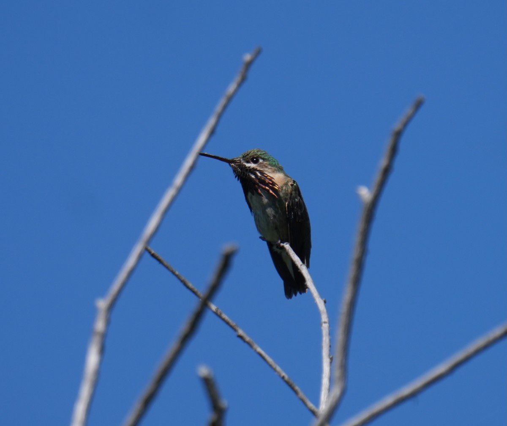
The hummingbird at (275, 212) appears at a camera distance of 16 in.
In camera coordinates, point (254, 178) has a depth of 16 in.
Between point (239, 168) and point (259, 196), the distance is 1 in.
